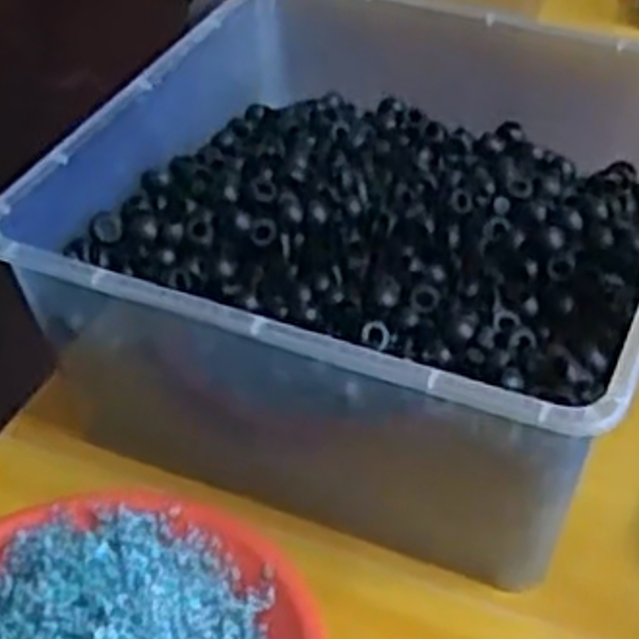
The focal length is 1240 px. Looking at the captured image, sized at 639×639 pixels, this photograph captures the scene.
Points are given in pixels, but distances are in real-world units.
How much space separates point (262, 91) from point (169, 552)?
0.314m

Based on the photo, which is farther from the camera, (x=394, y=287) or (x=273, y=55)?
(x=273, y=55)

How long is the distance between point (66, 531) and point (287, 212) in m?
0.195

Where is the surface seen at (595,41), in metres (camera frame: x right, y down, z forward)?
(0.154, -0.155, 0.676)

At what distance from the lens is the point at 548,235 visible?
0.634 m

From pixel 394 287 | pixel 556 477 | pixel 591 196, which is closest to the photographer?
pixel 556 477

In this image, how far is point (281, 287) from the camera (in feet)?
2.087

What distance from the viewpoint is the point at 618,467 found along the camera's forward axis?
629mm

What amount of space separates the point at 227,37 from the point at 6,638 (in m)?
0.354

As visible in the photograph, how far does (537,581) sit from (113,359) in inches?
8.81

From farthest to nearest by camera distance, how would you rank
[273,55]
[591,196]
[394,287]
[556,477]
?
1. [273,55]
2. [591,196]
3. [394,287]
4. [556,477]

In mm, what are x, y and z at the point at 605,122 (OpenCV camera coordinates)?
(163, -112, 695)

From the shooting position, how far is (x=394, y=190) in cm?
66.1

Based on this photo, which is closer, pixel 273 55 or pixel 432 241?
pixel 432 241

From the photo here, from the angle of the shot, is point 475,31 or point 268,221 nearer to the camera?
point 268,221

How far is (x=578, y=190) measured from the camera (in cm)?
66.5

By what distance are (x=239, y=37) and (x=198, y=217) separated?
0.148m

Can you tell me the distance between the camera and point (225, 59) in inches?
28.04

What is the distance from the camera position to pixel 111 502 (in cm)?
58.7

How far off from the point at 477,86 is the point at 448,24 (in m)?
0.040

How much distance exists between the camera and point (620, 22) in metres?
0.960

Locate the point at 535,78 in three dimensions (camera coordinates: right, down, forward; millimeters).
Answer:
(124, -139, 701)

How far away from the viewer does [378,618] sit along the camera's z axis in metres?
0.551
